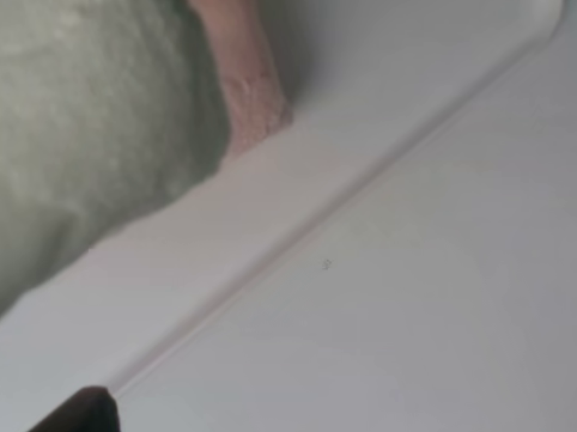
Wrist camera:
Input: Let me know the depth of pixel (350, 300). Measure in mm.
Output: 327
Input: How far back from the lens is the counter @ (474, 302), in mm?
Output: 340
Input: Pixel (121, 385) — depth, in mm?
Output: 305
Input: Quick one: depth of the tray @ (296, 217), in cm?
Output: 32.2
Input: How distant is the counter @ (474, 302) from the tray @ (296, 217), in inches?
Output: 3.8
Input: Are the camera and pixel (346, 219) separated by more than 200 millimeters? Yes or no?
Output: yes
